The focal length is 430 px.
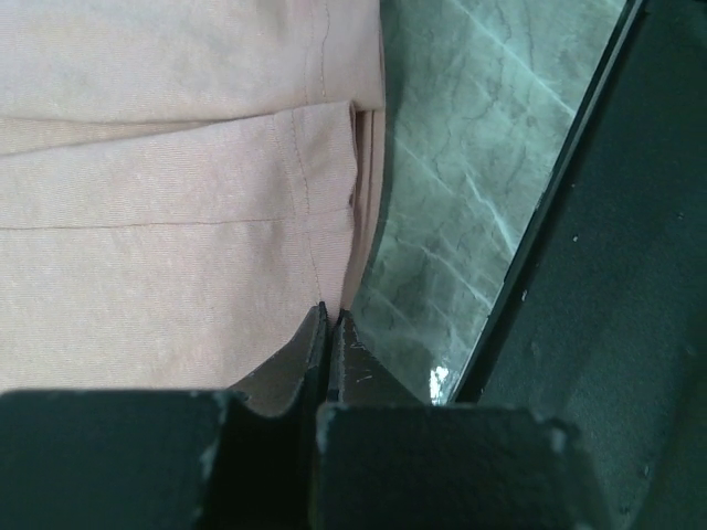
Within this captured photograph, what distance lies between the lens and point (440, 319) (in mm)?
156

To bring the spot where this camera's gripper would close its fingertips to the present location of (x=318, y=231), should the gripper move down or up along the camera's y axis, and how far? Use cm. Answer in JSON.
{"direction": "up", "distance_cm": 3.1}

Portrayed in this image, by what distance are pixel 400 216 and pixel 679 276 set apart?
9.9cm

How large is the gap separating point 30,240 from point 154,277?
51mm

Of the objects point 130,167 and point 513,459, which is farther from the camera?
point 130,167

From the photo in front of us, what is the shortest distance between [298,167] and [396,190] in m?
0.036

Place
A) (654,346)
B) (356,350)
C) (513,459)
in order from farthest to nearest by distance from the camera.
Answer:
(654,346), (356,350), (513,459)

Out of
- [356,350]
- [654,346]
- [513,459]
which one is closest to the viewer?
[513,459]

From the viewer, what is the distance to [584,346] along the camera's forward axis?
0.150 m

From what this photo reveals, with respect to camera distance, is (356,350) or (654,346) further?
(654,346)

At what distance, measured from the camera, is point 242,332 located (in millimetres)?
158

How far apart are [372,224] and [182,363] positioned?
0.286ft

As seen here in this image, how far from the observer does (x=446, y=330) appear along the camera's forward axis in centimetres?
15.6

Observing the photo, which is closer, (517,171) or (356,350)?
(356,350)

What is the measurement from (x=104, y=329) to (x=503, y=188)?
157 mm

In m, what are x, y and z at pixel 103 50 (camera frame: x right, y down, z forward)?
(-0.092, -0.081, 0.158)

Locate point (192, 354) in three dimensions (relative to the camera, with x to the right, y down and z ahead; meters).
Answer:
(-0.059, 0.032, 0.160)

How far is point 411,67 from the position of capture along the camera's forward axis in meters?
0.158

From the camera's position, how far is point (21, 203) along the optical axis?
0.162 m

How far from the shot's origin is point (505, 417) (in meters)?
0.033

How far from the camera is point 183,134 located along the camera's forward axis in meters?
0.156

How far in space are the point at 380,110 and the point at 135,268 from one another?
10.7 cm

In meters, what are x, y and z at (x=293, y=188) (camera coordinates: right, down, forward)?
(-0.021, -0.029, 0.155)

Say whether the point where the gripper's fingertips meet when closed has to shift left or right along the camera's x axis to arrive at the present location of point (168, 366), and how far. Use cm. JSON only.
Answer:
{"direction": "left", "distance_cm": 6.2}

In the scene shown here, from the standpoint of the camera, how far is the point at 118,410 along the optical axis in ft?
0.109

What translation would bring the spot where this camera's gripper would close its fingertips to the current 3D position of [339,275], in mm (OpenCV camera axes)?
(2, -15, 5)

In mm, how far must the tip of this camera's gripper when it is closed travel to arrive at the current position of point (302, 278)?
20
